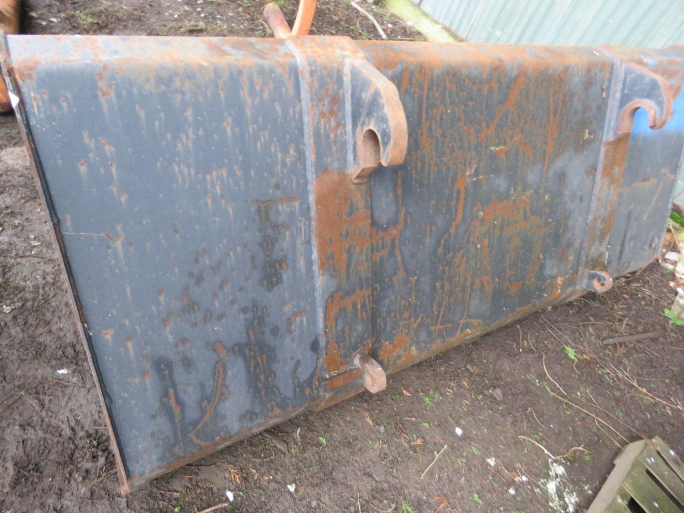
> Depth ordering question: the dry stick on ground at x=590, y=414 in front of the spot at x=153, y=181 relative to the camera? Reply YES or NO.
NO
> Would the spot at x=33, y=337 be farther from the viewpoint than the spot at x=288, y=186? Reply YES or NO.
YES
> What's the camera's distance to the spot at x=176, y=418? Reply in plain English.
The distance between the lens and the spot at x=176, y=418 is 102 cm.
> How distant is the dry stick on ground at x=590, y=414 from the spot at x=288, y=186? Reply in plain English.
The straight-line distance between the spot at x=288, y=186 and the dry stick on ground at x=590, y=414 is 104 cm.
